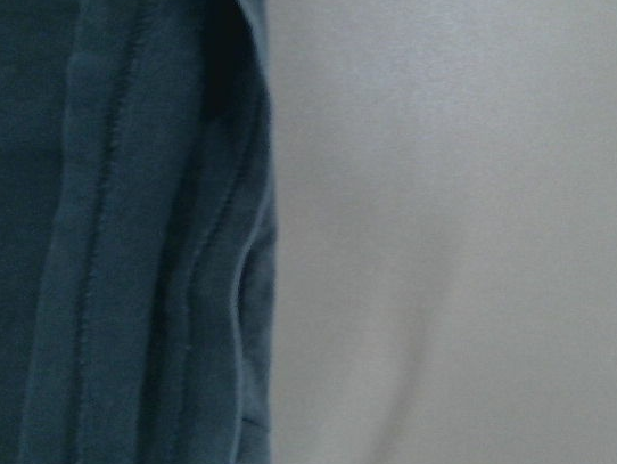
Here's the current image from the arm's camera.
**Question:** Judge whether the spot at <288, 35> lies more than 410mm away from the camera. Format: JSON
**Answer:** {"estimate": false}

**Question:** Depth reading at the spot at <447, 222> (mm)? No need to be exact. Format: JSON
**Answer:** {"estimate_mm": 209}

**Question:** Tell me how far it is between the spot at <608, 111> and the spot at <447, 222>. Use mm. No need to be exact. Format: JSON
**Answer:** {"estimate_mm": 88}

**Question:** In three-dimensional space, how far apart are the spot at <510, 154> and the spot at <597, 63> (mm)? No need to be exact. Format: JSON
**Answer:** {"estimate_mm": 57}

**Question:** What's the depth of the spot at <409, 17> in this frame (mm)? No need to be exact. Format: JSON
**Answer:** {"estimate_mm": 207}

